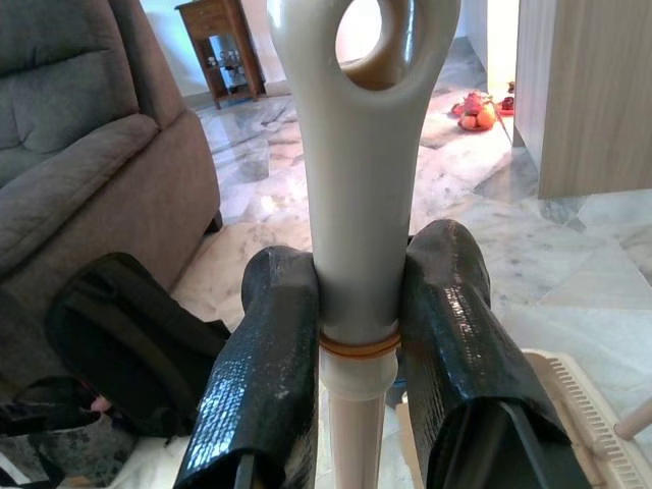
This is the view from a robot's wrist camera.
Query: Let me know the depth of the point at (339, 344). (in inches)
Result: 3.8 inches
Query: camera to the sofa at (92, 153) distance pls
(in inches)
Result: 37.9 inches
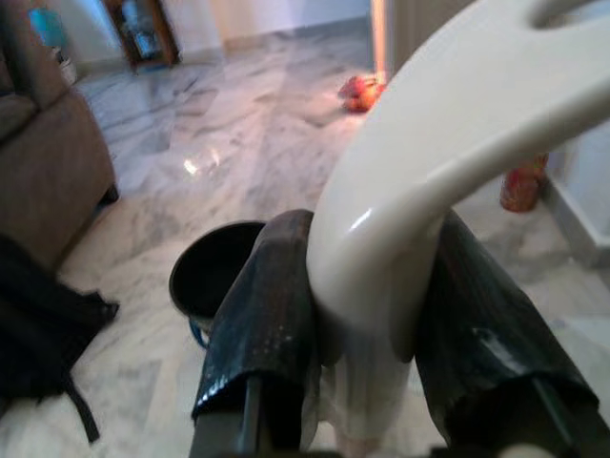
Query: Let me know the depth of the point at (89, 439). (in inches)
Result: 33.8 inches
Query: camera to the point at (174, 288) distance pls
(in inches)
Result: 31.4 inches
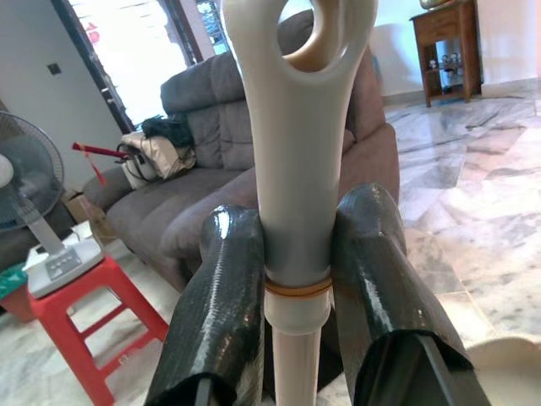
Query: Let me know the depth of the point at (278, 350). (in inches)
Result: 4.8 inches
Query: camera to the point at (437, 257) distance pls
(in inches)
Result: 45.7 inches
